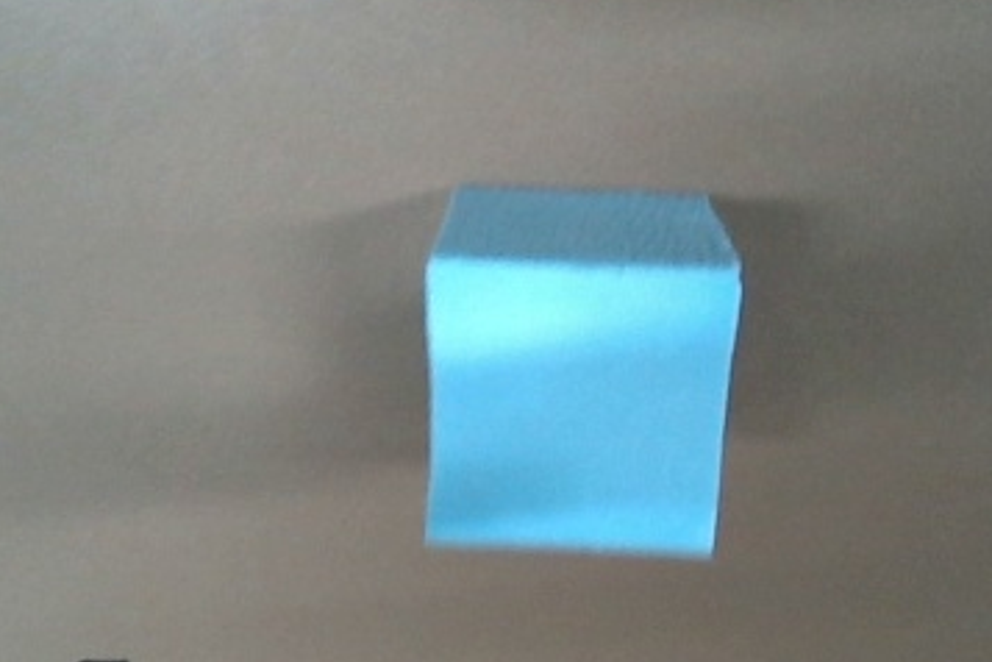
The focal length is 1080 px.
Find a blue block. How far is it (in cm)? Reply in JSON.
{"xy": [582, 312], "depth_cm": 19.4}
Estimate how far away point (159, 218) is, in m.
0.253
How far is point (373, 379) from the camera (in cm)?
26.6
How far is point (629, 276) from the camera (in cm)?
19.2
